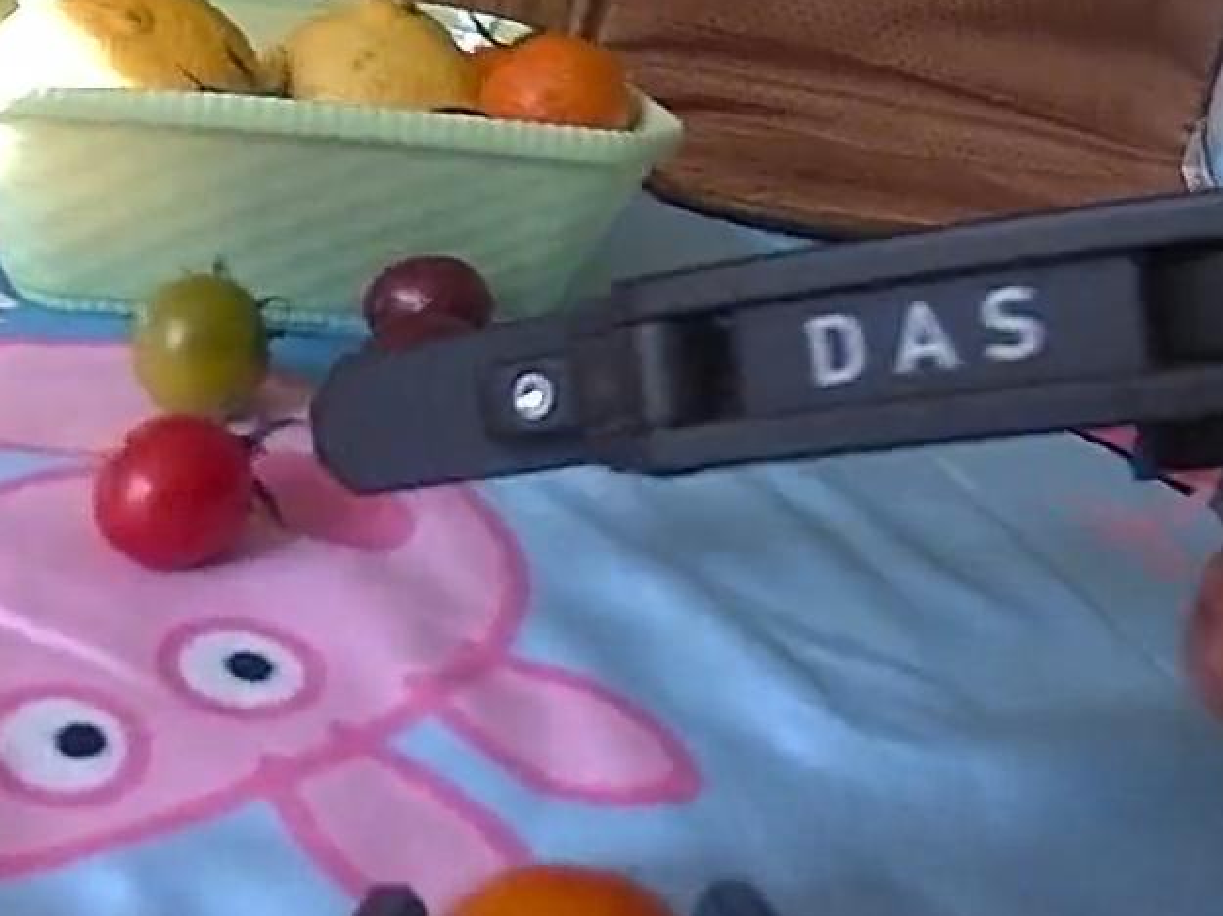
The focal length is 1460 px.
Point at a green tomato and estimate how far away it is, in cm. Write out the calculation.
Location: (206, 327)
Edge pixels: (133, 361), (267, 333)
Size in the image = √((267 - 133)² + (361 - 333)²) = 137 px
Physical size ≈ 2.6 cm
Depth = focal length · physical size / size in the image = 1460 · 2.6 / 137 = 27.7 cm
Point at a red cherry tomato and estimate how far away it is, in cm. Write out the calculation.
Location: (173, 496)
Edge pixels: (94, 492), (255, 492)
Size in the image = 255 - 94 = 161 px
Physical size ≈ 2.6 cm
Depth = focal length · physical size / size in the image = 1460 · 2.6 / 161 = 23.6 cm
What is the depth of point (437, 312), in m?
0.294
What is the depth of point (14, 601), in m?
0.215
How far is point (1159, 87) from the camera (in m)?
0.695
